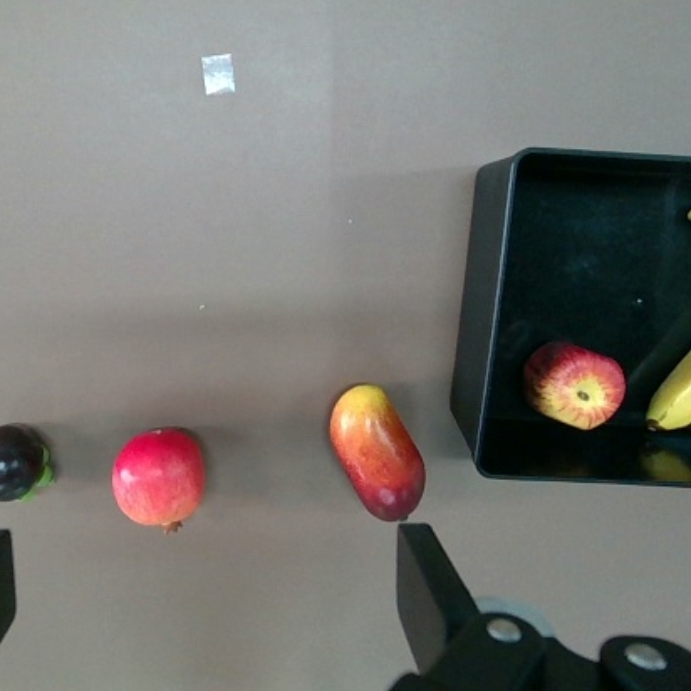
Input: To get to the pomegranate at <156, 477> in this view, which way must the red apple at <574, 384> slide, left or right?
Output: left
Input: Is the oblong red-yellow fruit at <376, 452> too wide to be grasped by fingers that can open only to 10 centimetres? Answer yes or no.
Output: no
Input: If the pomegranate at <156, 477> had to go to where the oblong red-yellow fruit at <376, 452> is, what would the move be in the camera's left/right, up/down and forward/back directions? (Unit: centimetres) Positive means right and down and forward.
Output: 17.7, -1.9, 0.4
